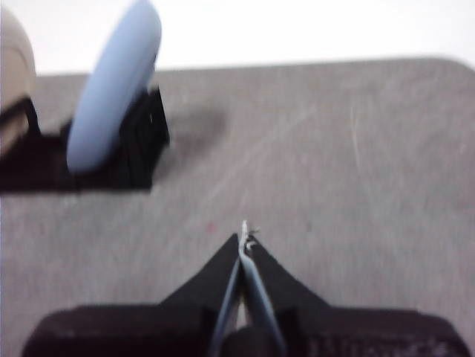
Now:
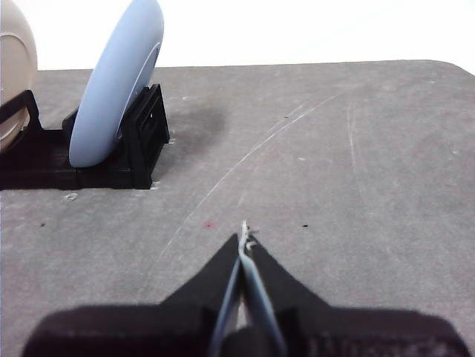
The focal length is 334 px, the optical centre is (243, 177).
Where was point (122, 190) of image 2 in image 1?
[122, 193]
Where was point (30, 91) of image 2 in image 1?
[29, 99]
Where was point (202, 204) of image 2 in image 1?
[204, 207]
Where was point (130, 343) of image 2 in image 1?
on the gripper
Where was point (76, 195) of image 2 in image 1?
[75, 201]
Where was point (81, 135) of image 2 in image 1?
[79, 141]
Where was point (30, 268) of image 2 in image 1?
[29, 274]
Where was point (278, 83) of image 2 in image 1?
[280, 84]
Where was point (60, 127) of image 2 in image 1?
[59, 134]
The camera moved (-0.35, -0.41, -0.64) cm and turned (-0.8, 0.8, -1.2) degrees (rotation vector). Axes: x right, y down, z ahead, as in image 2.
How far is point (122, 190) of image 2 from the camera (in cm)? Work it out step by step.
In image 1: (122, 193)
Lens distortion: small
With the camera's turn undone = (122, 193) rotated by (0.8, -0.8, 1.2) degrees = (117, 186)
Shift in x = 117 − 122 = -5 px, too small to triangulate
Depth ≈ 36.5 cm
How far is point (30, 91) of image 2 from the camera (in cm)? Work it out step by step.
In image 1: (29, 99)
Lens distortion: small
With the camera's turn undone = (29, 99) rotated by (0.8, -0.8, 1.2) degrees = (23, 89)
Shift in x = 23 − 30 = -7 px, too small to triangulate
Depth ≈ 41.5 cm
